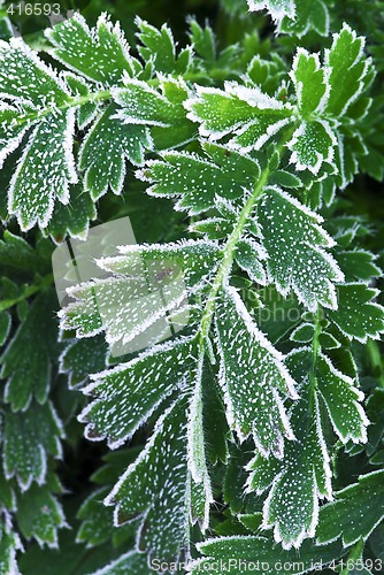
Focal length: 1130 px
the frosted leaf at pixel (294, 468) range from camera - 18.4 centimetres
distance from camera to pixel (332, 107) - 19.9 centimetres
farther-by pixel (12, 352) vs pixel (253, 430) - 4.6 centimetres
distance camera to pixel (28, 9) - 22.4 centimetres
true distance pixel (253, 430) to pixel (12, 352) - 6.5 centimetres
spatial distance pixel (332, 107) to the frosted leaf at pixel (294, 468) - 6.4 centimetres
